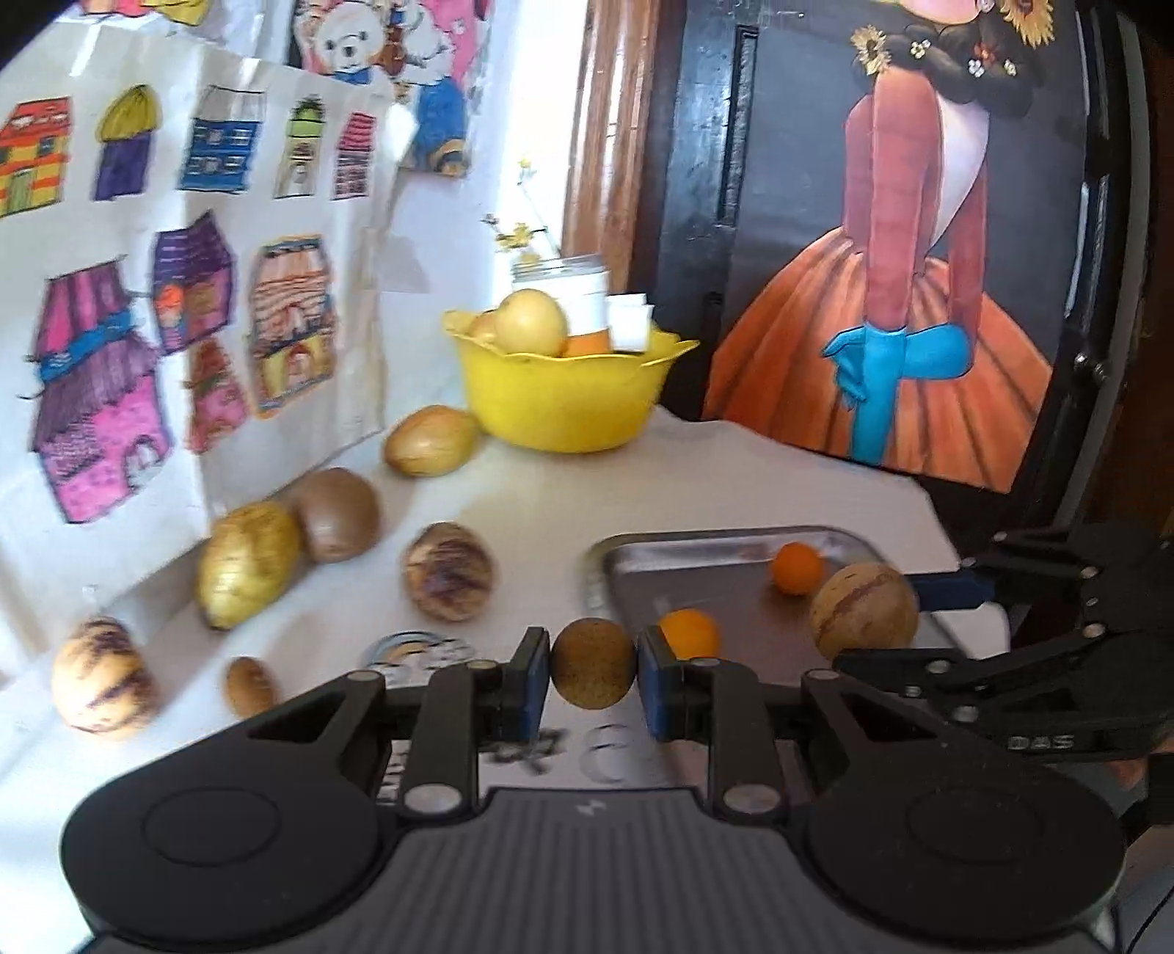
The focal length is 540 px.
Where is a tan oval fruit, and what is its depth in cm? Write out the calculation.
Location: (438, 439)
Endpoints: (431, 406), (431, 475)
Apparent size = 475 - 406 = 69 px
Actual size ≈ 5.2 cm
Distance = focal length * actual size / apparent size = 540 * 5.2 / 69 = 40.7 cm
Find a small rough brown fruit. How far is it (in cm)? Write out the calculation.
Location: (593, 657)
Endpoints: (593, 618), (593, 709)
Apparent size = 709 - 618 = 91 px
Actual size ≈ 2.6 cm
Distance = focal length * actual size / apparent size = 540 * 2.6 / 91 = 15.4 cm
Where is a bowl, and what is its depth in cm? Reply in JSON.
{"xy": [593, 402], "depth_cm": 41.5}
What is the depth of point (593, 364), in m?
0.384
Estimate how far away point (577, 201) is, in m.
0.500
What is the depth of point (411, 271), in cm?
40.3
